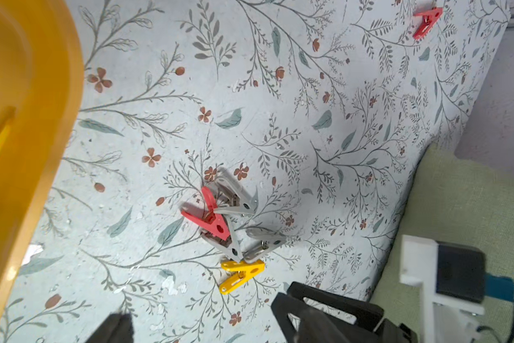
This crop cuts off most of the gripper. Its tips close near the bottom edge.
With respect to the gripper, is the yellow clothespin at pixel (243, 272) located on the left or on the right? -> Should be right.
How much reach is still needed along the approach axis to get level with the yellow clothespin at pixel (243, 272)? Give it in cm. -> 16.3 centimetres from the fingertips.
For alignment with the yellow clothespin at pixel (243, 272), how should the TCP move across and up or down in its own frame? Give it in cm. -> You'd move 2.3 centimetres right and 14.5 centimetres down.
